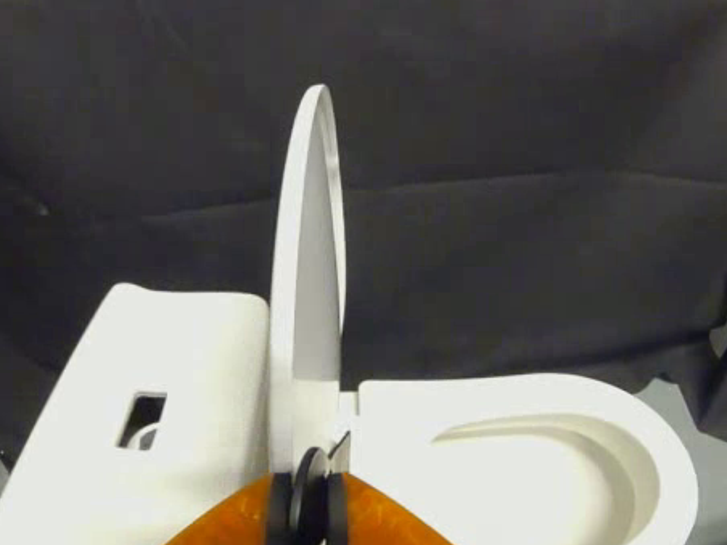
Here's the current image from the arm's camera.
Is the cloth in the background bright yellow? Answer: No, it's black
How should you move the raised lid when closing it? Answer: Lower it slowly and gently
Report the depth value at point column 467, row 277. Answer: 0.858 meters.
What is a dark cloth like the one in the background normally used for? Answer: It is normally used to cover things or make a plain backdrop.
Estimate depth: point column 34, row 286. Answer: 0.732 meters.
The black cloth wall at column 554, row 158 farther than point column 201, row 116 by? Answer: 0.117 meters.
Depth to the tank at column 143, row 441, please. Answer: 0.382 meters.
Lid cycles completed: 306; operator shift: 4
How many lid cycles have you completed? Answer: 306 cycles
